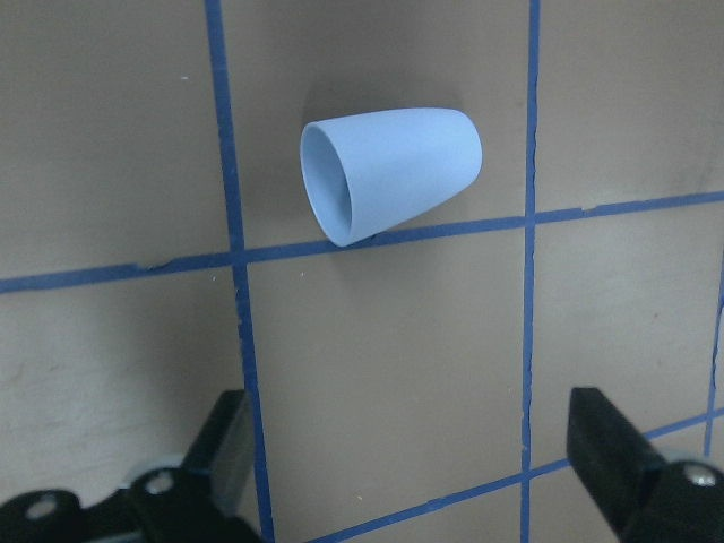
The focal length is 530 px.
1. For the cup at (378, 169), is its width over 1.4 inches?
Yes
